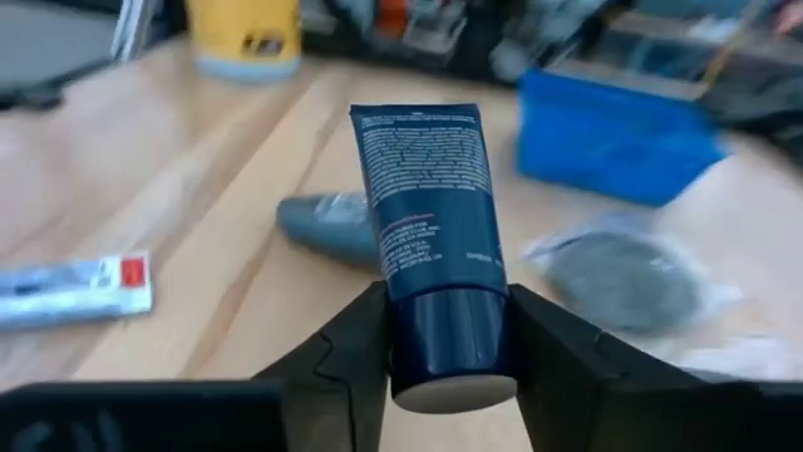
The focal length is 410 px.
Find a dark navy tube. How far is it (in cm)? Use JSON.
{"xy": [427, 188], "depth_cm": 9.9}
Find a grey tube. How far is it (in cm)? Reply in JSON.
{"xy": [329, 226], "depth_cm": 20.7}
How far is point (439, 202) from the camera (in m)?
0.096
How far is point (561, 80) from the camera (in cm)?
37.6
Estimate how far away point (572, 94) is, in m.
0.379
